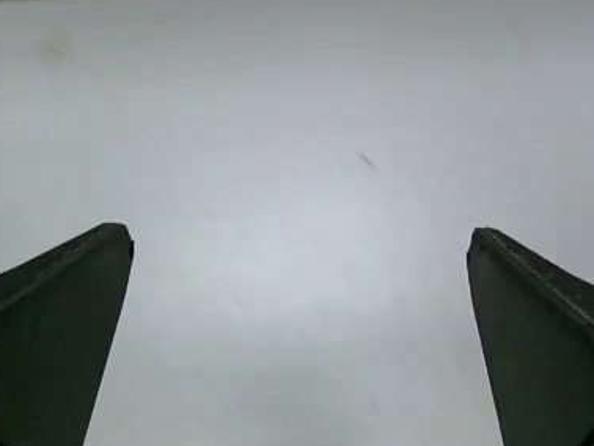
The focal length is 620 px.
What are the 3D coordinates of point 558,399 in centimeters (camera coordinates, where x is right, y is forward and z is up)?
(4.0, 9.4, -2.7)

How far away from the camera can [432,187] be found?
452 millimetres

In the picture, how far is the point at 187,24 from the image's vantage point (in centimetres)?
48.6

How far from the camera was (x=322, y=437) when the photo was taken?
41.0 centimetres

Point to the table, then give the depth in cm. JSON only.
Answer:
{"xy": [346, 102], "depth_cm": 46.8}

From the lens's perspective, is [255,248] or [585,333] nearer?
[585,333]

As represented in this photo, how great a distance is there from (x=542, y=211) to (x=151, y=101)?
304 millimetres

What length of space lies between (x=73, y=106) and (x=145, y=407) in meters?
0.227

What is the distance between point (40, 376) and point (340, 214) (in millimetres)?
347

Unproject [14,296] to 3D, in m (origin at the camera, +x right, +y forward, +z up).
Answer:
(-0.045, 0.101, -0.012)

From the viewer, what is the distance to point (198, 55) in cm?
47.8

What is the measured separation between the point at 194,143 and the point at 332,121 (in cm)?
10.5

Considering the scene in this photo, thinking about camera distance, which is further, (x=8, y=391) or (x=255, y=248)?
(x=255, y=248)

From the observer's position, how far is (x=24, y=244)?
1.449 feet

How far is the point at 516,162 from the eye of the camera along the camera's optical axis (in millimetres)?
457

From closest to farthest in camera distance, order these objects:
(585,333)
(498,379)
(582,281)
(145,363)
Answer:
(585,333) < (582,281) < (498,379) < (145,363)

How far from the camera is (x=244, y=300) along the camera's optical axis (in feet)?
1.417

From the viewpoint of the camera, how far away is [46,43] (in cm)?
48.1
